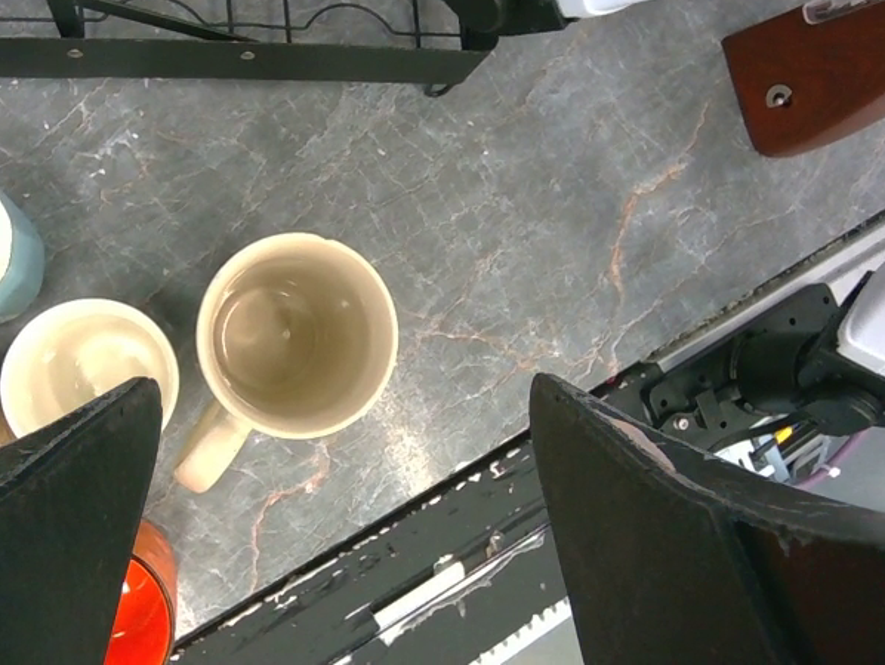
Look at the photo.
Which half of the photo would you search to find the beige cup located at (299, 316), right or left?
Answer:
left
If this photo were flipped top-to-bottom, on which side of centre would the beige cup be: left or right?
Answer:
left
